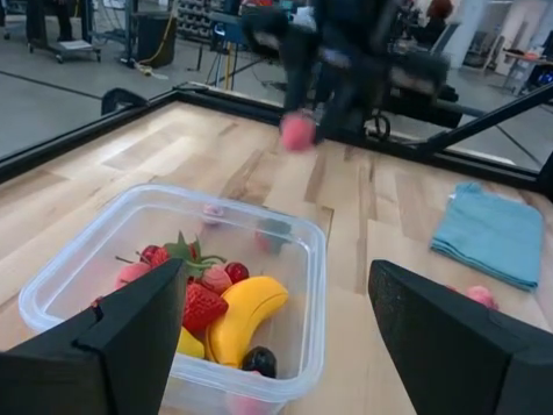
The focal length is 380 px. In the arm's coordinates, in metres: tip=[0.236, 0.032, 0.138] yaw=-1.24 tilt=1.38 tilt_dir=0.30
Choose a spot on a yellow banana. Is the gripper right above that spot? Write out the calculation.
Yellow banana: pixel (244, 316)
Spot straight below the gripper: below the image
Gap right in the image ≈ 0.012 m
Gap up in the image ≈ 0.123 m
Image right, in the arm's axes = (cos(yaw), sin(yaw)) = (cos(-1.24), sin(-1.24)) = (0.325, -0.946)
Image up, in the arm's axes = (-sin(yaw), cos(yaw)) = (0.946, 0.325)
Move = gap right × image right + gap up × image up = 0.012 × (0.325, -0.946) + 0.123 × (0.946, 0.325) = (0.120, 0.029) m
Goal = tip + move = (0.236, 0.032) + (0.120, 0.029) = (0.356, 0.061) m
Distance to move = √(0.120² + 0.029²) = 0.123 m
Lined up (within 0.02 m)? 0.123 ≥ 0.02, so no
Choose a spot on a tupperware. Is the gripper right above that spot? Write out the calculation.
Tupperware: pixel (244, 255)
Spot straight below the gripper: below the image
Gap right in the image ≈ 0.013 m
Gap up in the image ≈ 0.213 m
Image right, in the arm's axes = (cos(yaw), sin(yaw)) = (cos(-1.24), sin(-1.24)) = (0.325, -0.946)
Image up, in the arm's axes = (-sin(yaw), cos(yaw)) = (0.946, 0.325)
Move = gap right × image right + gap up × image up = 0.013 × (0.325, -0.946) + 0.213 × (0.946, 0.325) = (0.206, 0.057) m
Goal = tip + move = (0.236, 0.032) + (0.206, 0.057) = (0.442, 0.089) m
Distance to move = √(0.206² + 0.057²) = 0.214 m
Lined up (within 0.02 m)? 0.214 ≥ 0.02, so no
